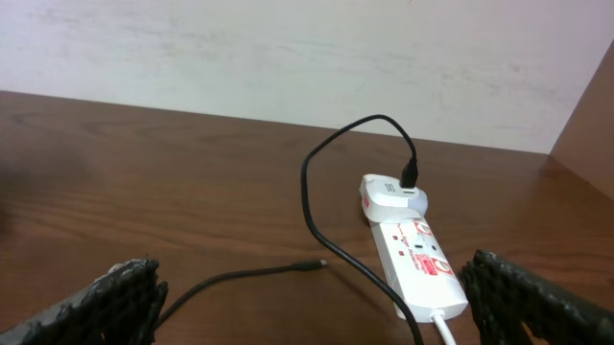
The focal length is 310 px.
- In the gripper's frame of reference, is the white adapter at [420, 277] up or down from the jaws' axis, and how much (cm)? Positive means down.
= 13.8
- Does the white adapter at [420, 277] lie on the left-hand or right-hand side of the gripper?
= right
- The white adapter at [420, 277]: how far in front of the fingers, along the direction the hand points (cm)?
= 14.9
